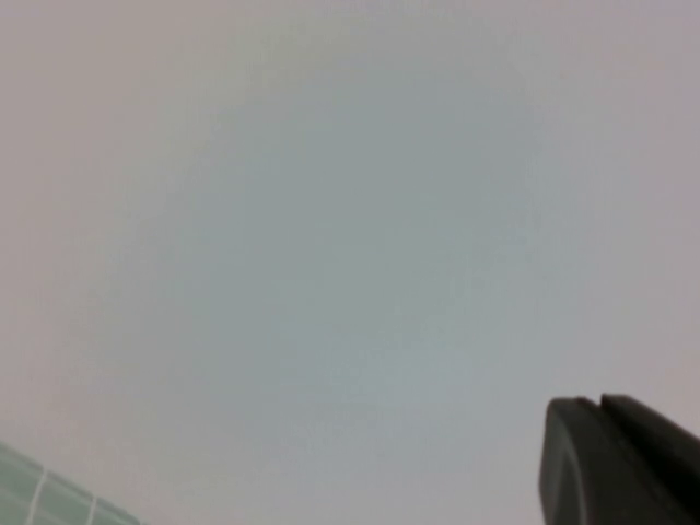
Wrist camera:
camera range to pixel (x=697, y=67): 437 mm.
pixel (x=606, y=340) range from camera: 551 mm.
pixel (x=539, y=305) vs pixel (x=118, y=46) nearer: Pixel (x=118, y=46).
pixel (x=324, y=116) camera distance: 442 mm.
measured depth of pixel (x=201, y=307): 534 mm.
